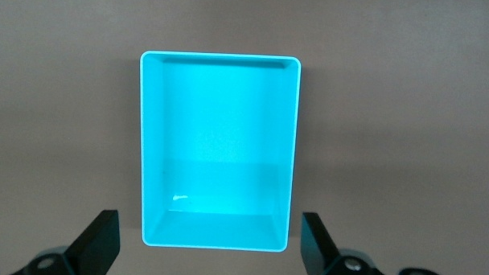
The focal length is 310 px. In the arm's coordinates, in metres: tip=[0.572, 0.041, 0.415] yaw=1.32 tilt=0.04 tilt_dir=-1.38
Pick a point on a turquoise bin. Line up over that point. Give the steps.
Turquoise bin: at (219, 112)
Going straight down, the gripper lands at: (233, 109)
Error right in the picture ~ -0.024 m
Error up in the picture ~ -0.004 m
Picture right, in the arm's axes = (cos(yaw), sin(yaw)) = (cos(1.32), sin(1.32)) = (0.248, 0.969)
Picture up, in the arm's axes = (-sin(yaw), cos(yaw)) = (-0.969, 0.248)
Move = error right * picture right + error up * picture up = -0.024 * (0.248, 0.969) + (-0.004) * (-0.969, 0.248) = (-0.002, -0.024) m
New position = tip + move = (0.572, 0.041) + (-0.002, -0.024) = (0.570, 0.017) m
Length of the move = sqrt((-0.002)**2 + (-0.024)**2) = 0.024 m
Lined up to begin with (within 0.02 m)? 0.024 >= 0.02, so no
